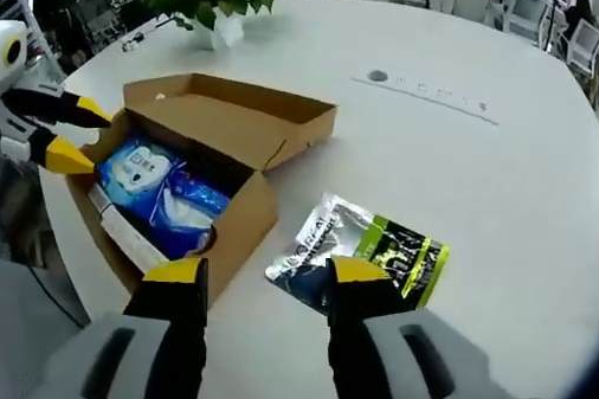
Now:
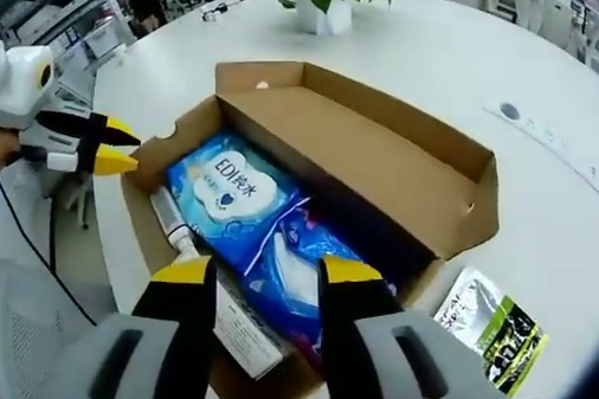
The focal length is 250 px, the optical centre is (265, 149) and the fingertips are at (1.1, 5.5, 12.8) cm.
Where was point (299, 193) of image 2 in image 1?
[181, 161]
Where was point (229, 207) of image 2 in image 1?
[138, 182]
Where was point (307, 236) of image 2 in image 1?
[189, 188]
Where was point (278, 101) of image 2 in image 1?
[170, 104]
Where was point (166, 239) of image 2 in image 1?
[100, 216]
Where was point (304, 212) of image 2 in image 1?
[186, 173]
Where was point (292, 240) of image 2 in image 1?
[178, 192]
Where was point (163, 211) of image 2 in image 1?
[97, 199]
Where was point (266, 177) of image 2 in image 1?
[162, 157]
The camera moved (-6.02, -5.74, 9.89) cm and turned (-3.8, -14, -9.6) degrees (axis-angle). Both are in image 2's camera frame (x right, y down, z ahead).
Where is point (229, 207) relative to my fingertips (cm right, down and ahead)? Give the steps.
Same point in image 1: (138, 182)
Lens distortion: large, but it mostly cancels out here
Corrected for the turn = (138, 182) rotated by (3.8, 14, 9.6) degrees = (206, 148)
Shift in y = 148 - 207 = -59 px
Pixels from centre = 148 - 149 = -1 px
Depth = (focal length * move down - pixels from centre * move ahead) / shift = (250 * (-5.74) - (-1) * 9.89) / (-59) = (-1435 - (-9.89)) / (-59) = -1425.11 / (-59) = 24.2 cm
Right of the camera: about -3.6 cm
Down from the camera: about 5.8 cm
From the fingertips = (right, down, depth) - fingertips = (-3.6, 5.8, 24.2) - (1.1, 5.5, 12.8) = (-4.7, 0.3, 11.4) cm
Would the fingertips close on that exact spot? no
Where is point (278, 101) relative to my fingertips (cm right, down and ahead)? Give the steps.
Same point in image 1: (170, 104)
Lens distortion: too large to triangulate
Depth: about 30.6 cm
Right of the camera: about 1.7 cm
Down from the camera: about -6.0 cm
From the fingertips = (right, down, depth) - fingertips = (1.7, -6.0, 30.6) - (1.1, 5.5, 12.8) = (0.6, -11.5, 17.8) cm
Would the fingertips close on that exact spot? no
